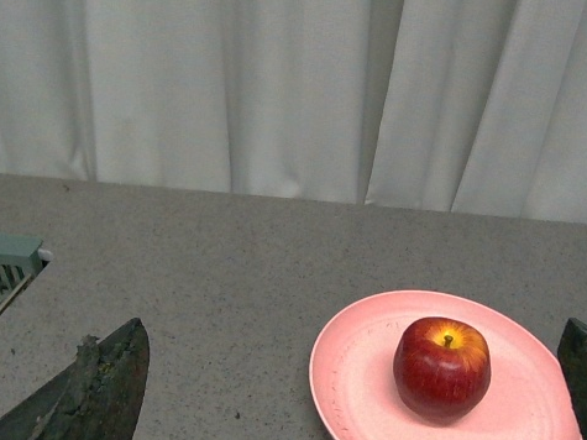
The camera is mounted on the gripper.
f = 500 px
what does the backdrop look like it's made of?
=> Pale draped fabric
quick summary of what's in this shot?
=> A red apple sits on a pink plate on a speckled grey surface, with a pale curtain behind, part of a grey-green slatted object at the left edge, and dark gripper fingers at the lower edges.
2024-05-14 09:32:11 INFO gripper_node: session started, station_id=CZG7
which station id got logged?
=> The logged station id is CZG7.
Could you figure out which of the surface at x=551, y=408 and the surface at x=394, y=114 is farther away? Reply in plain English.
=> Probably the surface at x=394, y=114.
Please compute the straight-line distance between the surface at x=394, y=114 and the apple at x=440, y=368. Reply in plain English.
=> Just about 38.7 cm.
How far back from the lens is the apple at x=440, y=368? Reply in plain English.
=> Its depth is about 36.2 cm.
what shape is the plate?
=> Round
